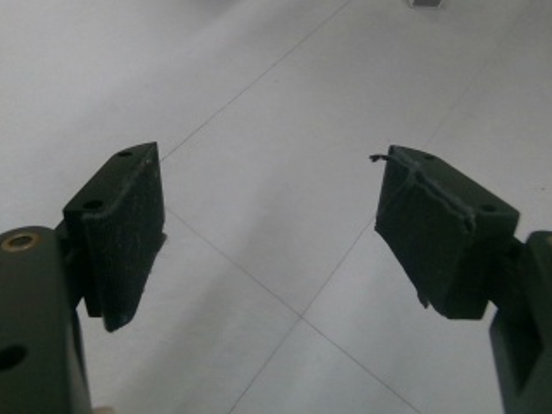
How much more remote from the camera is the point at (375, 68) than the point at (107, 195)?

about 13.4 centimeters

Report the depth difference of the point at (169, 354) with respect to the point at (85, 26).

about -7.9 centimeters

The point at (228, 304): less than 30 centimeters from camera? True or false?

true

